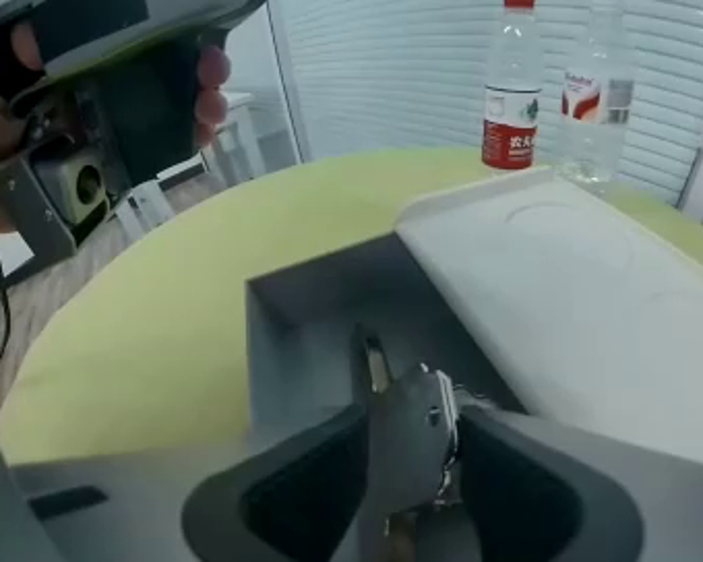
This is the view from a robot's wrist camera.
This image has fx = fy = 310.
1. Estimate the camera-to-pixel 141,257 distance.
around 397 mm
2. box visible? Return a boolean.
true
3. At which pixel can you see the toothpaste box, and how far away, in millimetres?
not in the image
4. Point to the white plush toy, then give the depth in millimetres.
white plush toy not found
